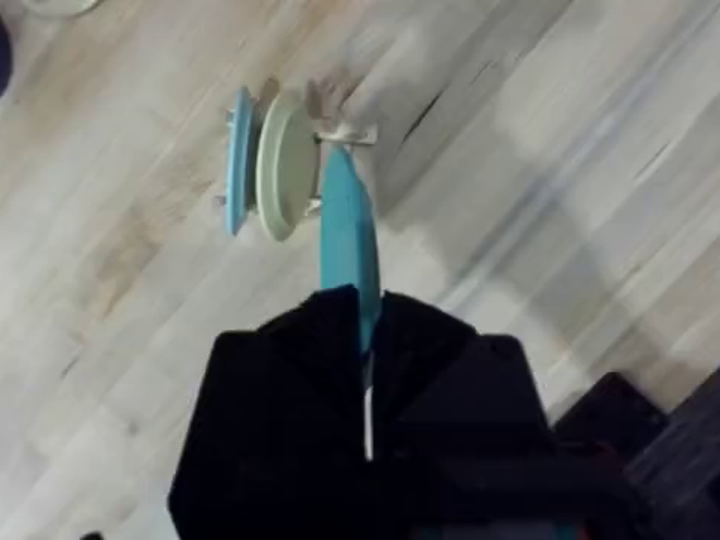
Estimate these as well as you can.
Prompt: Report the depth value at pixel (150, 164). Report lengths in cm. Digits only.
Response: 48.6

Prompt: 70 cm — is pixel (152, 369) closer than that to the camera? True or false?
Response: True.

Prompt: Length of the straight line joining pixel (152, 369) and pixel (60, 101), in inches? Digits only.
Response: 10.1

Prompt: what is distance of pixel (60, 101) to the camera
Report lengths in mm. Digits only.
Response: 480

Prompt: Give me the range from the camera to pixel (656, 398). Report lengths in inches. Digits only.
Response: 19.6

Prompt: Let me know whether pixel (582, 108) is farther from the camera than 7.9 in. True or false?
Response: True.

